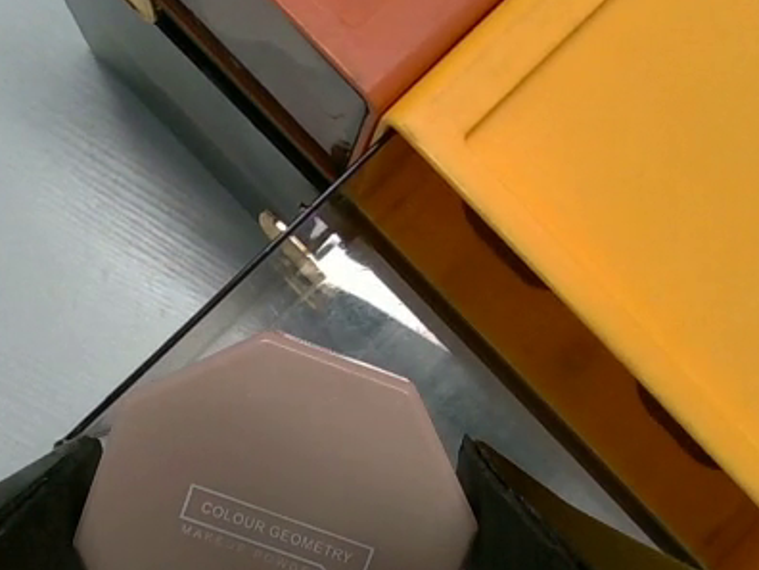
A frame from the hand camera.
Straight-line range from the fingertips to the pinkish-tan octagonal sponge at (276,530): 30 millimetres.
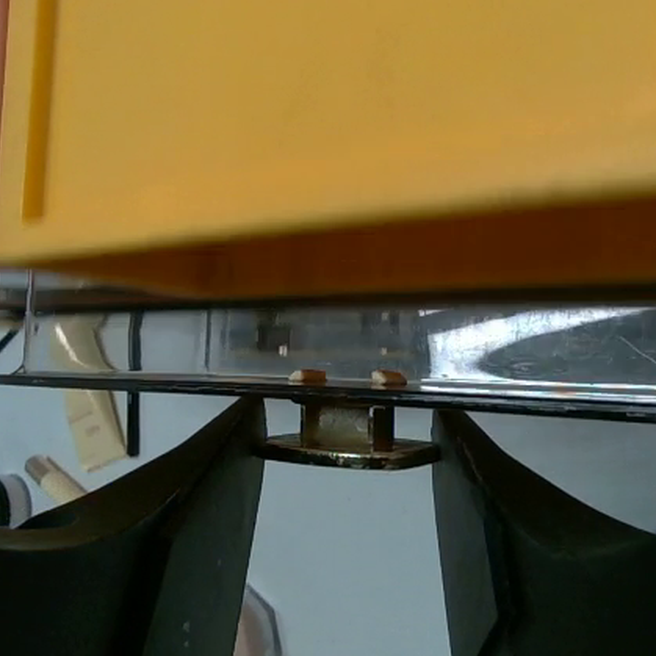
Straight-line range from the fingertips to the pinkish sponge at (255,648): 280 millimetres.
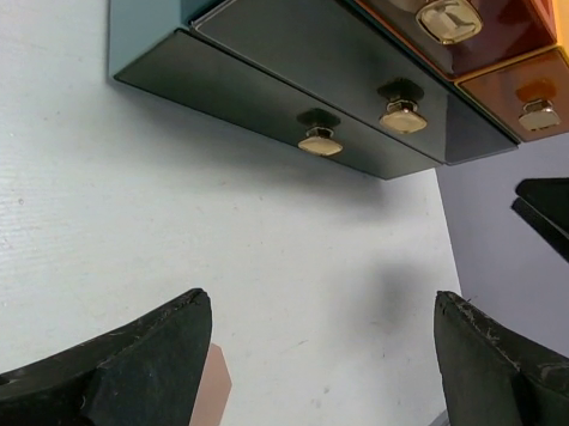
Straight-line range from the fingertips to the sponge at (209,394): 177 millimetres.
